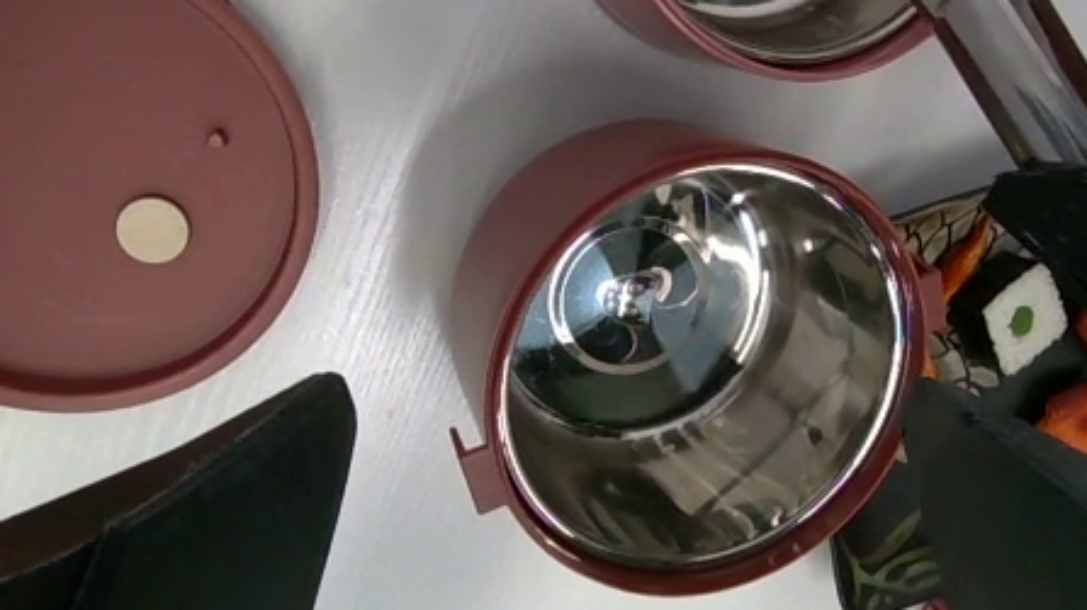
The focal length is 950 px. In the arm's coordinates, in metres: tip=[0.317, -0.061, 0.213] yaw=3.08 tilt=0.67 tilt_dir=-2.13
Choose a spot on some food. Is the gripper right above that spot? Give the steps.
Food: at (1083, 411)
Spot straight below the gripper: (433, 177)
Offset right in the image ≈ 0.292 m
Offset up in the image ≈ -0.120 m
Image right, in the arm's axes = (cos(yaw), sin(yaw)) = (cos(3.08), sin(3.08)) = (-0.998, 0.062)
Image up, in the arm's axes = (-sin(yaw), cos(yaw)) = (-0.062, -0.998)
Move = offset right × image right + offset up × image up = 0.292 × (-0.998, 0.062) + (-0.120) × (-0.062, -0.998) = (-0.284, 0.138) m
Goal = tip + move = (0.317, -0.061) + (-0.284, 0.138) = (0.033, 0.077) m
Length of the move = √((-0.284)² + 0.138²) = 0.316 m
Lined up (within 0.02 m)? 0.316 ≥ 0.02, so no
